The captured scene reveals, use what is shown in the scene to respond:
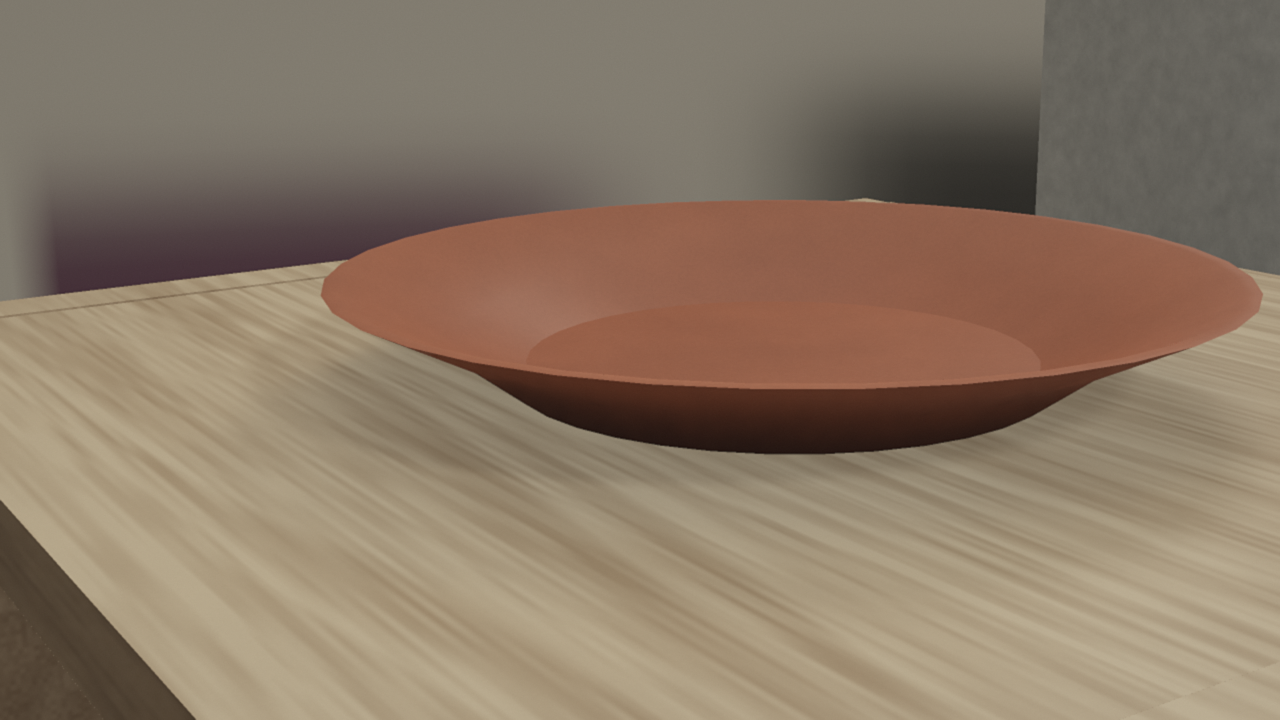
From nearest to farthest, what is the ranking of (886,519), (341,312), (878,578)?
(878,578) → (886,519) → (341,312)

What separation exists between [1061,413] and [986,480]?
1.74 inches

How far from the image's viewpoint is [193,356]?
365mm

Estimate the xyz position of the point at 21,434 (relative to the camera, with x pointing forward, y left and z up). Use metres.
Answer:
(0.309, 0.112, -0.013)

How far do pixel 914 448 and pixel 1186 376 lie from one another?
7.7 centimetres

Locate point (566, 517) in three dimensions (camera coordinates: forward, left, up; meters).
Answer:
(0.263, 0.011, -0.024)

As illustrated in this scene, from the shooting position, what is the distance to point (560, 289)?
1.259 ft

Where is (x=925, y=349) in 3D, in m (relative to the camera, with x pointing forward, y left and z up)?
(0.347, -0.058, 0.002)

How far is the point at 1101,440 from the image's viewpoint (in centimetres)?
29.9

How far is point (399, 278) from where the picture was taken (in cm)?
35.5

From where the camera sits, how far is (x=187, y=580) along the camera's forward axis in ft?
0.784

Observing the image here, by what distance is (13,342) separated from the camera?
379 mm

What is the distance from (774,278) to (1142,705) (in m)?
0.213

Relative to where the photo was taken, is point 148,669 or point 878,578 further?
point 878,578

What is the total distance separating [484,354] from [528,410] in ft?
0.056

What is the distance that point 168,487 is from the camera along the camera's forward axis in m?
0.279

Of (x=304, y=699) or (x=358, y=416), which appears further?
(x=358, y=416)

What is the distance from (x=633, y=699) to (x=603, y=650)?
0.58 inches

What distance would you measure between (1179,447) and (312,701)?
16.3 centimetres

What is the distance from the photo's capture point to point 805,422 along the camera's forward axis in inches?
10.95

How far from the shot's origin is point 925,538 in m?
0.252

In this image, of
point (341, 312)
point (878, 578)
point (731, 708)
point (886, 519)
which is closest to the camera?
point (731, 708)
